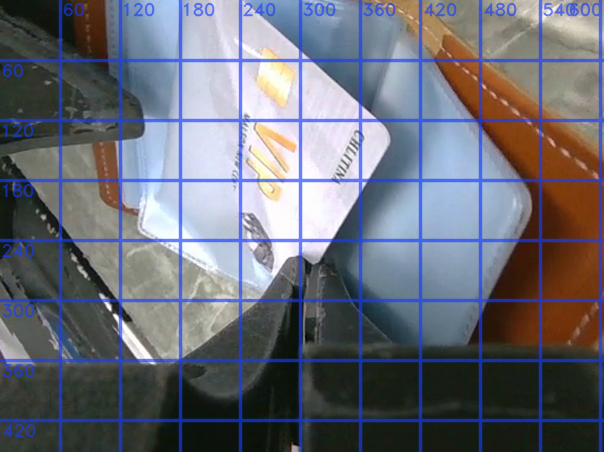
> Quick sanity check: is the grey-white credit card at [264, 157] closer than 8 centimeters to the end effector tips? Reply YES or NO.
YES.
